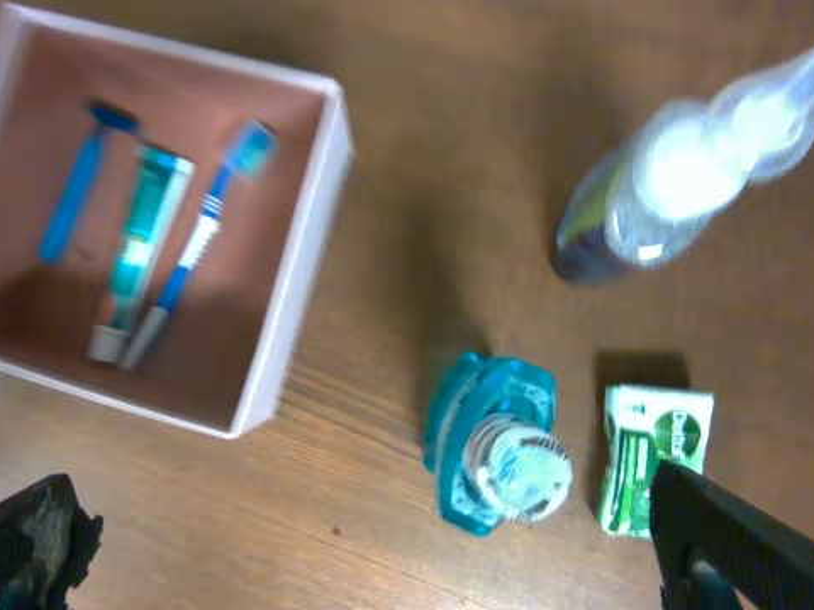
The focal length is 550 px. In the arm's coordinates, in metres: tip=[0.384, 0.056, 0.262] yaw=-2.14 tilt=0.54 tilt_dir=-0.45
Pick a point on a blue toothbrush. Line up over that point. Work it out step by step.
Blue toothbrush: pixel (248, 158)
Where the gripper would land: (373, 401)
Gap right in the image: about -0.086 m
Gap up in the image: about 0.164 m
Image right, in the arm's axes = (cos(yaw), sin(yaw)) = (cos(-2.14), sin(-2.14)) = (-0.539, -0.842)
Image up, in the arm's axes = (-sin(yaw), cos(yaw)) = (0.842, -0.539)
Move = gap right * image right + gap up * image up = -0.086 * (-0.539, -0.842) + 0.164 * (0.842, -0.539) = (0.184, -0.016) m
New position = tip + move = (0.384, 0.056) + (0.184, -0.016) = (0.568, 0.040) m
Distance to move = sqrt(0.184^2 + (-0.016)^2) = 0.185 m
Already lined up (within 0.02 m)? 0.185 >= 0.02, so no
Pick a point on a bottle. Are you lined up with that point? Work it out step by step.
Bottle: pixel (714, 144)
Where the gripper would land: (373, 401)
Gap right in the image: about 0.134 m
Gap up in the image: about 0.110 m
Image right, in the arm's axes = (cos(yaw), sin(yaw)) = (cos(-2.14), sin(-2.14)) = (-0.539, -0.842)
Image up, in the arm's axes = (-sin(yaw), cos(yaw)) = (0.842, -0.539)
Move = gap right * image right + gap up * image up = 0.134 * (-0.539, -0.842) + 0.110 * (0.842, -0.539) = (0.020, -0.172) m
New position = tip + move = (0.384, 0.056) + (0.020, -0.172) = (0.404, -0.116) m
Distance to move = sqrt(0.020^2 + (-0.172)^2) = 0.173 m
Lined up (within 0.02 m)? 0.173 >= 0.02, so no
